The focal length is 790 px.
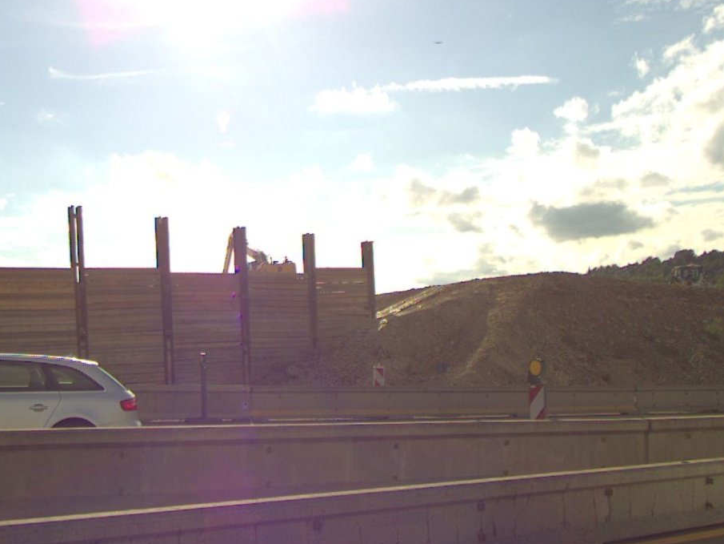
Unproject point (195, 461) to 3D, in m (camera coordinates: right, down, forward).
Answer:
(-1.58, 1.73, 7.26)

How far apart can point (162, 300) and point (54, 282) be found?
3907 mm

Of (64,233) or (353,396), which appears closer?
(353,396)

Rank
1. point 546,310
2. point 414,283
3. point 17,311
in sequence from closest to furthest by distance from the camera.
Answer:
point 17,311 < point 546,310 < point 414,283

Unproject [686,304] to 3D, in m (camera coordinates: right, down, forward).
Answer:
(15.43, 1.61, 40.94)

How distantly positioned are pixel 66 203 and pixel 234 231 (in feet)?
20.9

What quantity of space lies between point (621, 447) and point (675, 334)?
2793 centimetres

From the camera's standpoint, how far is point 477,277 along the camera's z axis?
117 ft

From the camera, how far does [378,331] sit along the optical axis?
27.4 m

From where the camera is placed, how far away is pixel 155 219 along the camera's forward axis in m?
26.5

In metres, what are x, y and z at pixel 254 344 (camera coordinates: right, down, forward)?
(-3.99, 2.57, 28.79)

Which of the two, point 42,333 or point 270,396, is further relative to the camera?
point 42,333

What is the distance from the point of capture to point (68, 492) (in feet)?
21.7

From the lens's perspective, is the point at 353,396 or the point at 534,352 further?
the point at 534,352

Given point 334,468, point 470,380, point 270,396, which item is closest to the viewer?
point 334,468

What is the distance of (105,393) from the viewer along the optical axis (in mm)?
9350

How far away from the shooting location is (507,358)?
27.8m

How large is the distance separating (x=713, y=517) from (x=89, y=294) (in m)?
22.1

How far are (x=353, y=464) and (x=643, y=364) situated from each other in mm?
26067

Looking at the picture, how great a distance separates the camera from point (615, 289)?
128ft

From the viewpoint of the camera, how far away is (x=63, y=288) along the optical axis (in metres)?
24.2

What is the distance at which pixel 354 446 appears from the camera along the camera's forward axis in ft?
27.1

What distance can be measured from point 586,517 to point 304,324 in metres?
24.0
